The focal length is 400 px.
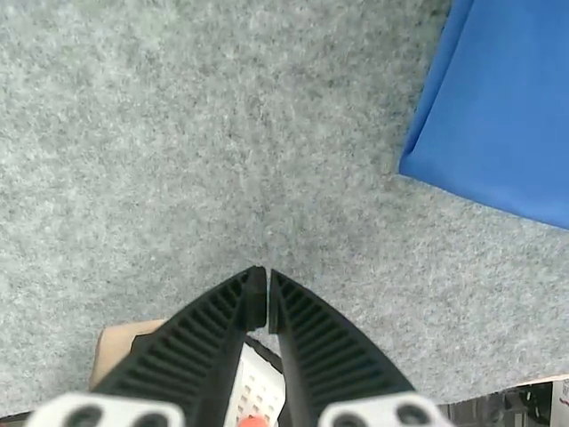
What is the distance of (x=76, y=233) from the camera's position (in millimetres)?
231

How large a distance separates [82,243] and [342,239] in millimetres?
149

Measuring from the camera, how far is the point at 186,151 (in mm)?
208

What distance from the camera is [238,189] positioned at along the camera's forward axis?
8.48 inches

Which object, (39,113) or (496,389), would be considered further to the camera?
(496,389)

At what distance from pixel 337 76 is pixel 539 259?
153 millimetres

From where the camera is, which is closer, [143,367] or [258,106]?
[143,367]

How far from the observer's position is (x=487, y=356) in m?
0.25

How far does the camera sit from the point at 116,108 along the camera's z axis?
201 millimetres

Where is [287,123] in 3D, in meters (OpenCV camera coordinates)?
(0.003, -0.043, 0.200)

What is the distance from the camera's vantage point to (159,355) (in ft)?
0.30

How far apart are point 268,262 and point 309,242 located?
27mm

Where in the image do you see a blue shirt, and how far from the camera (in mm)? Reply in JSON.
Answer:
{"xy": [507, 107], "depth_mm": 166}

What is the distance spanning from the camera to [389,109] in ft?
0.64

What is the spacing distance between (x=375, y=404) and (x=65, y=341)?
252 mm

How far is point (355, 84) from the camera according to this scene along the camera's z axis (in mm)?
191

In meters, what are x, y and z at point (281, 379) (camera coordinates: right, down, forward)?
(0.000, 0.104, 0.250)

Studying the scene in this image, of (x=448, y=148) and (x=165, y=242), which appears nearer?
(x=448, y=148)
